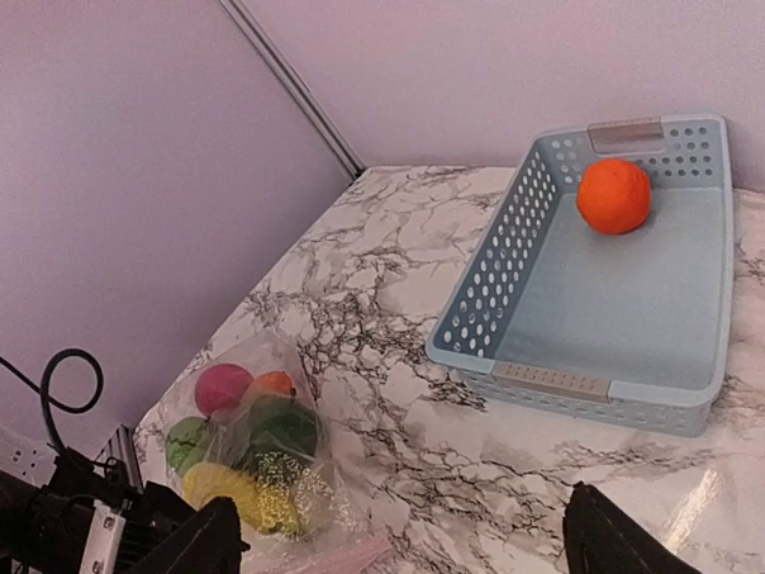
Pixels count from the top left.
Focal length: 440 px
Query: If the robot picked up the pink-red fruit located at (222, 384), which horizontal direction would it need to carry it to reach the light blue basket located at (595, 380)?
(A) left (B) right
Result: (B) right
Query: Determine if the light blue basket located at (595, 380) sits right or left of the dark green vegetable located at (285, 431) in the picture.
(A) left (B) right
Result: (B) right
Query: From the camera's viewpoint, does the light blue basket located at (595, 380) sit closer or farther than the dark green vegetable located at (285, 431)?
(A) closer (B) farther
Result: (A) closer
